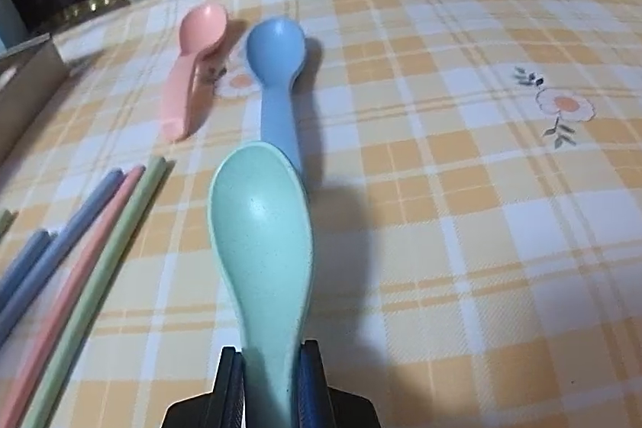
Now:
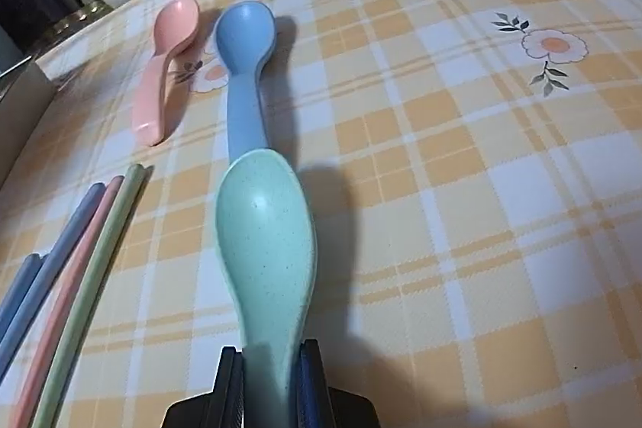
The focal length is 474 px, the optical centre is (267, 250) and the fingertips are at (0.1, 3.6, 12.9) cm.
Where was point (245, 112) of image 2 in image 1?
[279, 124]
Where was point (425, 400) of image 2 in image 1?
[431, 404]
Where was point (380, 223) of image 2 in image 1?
[402, 242]
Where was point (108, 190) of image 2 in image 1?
[127, 178]
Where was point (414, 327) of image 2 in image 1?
[429, 338]
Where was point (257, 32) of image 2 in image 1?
[290, 49]
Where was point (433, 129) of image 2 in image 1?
[454, 164]
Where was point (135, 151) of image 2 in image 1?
[156, 144]
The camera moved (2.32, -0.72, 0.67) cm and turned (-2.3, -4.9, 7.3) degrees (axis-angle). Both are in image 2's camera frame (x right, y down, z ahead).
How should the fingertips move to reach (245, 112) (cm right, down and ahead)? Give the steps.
Same point in image 1: (279, 124)
Lens distortion: small
Without the rotation = (279, 124) rotated by (2.3, 4.9, -7.3) degrees = (302, 100)
Shift in x = 302 - 245 = 57 px
Pixels from centre = 302 - 267 = 35 px
Depth = (focal length * move right - pixels from centre * move ahead) / shift = (474 * 2.32 - 35 * 0.67) / 57 = (1099.68 - 23.45) / 57 = 1076.23 / 57 = 18.9 cm
Right of the camera ~ -0.9 cm
Down from the camera ~ -5.7 cm
From the fingertips = (right, down, depth) - fingertips = (-0.9, -5.7, 18.9) - (0.1, 3.6, 12.9) = (-1.0, -9.3, 6.0) cm
Is that point where the fingertips would close? no
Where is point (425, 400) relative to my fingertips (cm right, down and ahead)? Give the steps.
Same point in image 1: (431, 404)
Lens distortion: too large to triangulate
Estimated depth ~ 10.9 cm
Right of the camera ~ 3.9 cm
Down from the camera ~ 3.7 cm
From the fingertips = (right, down, depth) - fingertips = (3.9, 3.7, 10.9) - (0.1, 3.6, 12.9) = (3.8, 0.1, -2.0) cm
Is that point where the fingertips would close? maybe
